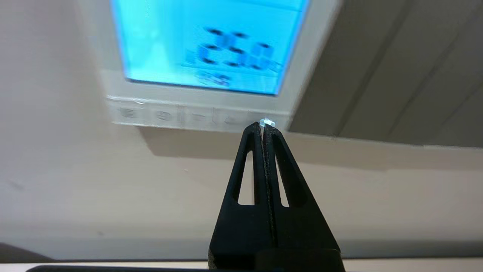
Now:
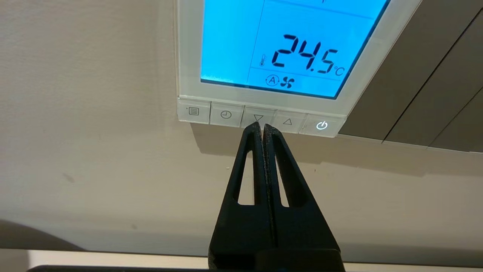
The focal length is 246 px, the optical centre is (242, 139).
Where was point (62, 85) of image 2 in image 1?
out of view
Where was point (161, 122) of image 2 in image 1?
[103, 125]
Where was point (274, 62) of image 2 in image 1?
[203, 59]
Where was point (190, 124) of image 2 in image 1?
[135, 127]
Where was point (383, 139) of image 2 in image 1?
[335, 135]
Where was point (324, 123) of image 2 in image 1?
[270, 121]
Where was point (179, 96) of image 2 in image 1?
[108, 98]
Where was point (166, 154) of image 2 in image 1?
[116, 158]
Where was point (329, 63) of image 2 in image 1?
[263, 59]
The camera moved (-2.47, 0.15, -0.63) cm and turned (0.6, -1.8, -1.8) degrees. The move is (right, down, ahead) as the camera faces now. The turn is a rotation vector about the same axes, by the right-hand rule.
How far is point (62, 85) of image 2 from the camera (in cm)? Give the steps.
Match in image 1: out of view, so can't triangulate
Depth ~ 12.5 cm
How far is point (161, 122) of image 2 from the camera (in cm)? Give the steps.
Match in image 1: (103, 125)
Lens distortion: small
With the camera's turn undone = (103, 125) rotated by (-0.6, 1.8, 1.8) degrees = (114, 124)
Disparity in x = 114 - 161 = -47 px
Pixels from centre = 114 - 242 = -128 px
Depth = (focal length * move right - pixels from centre * move ahead) / disparity = (246 * (-2.47) - (-128) * (-0.63)) / (-47) = (-607.62 - 80.64) / (-47) = -688.26 / (-47) = 14.6 cm
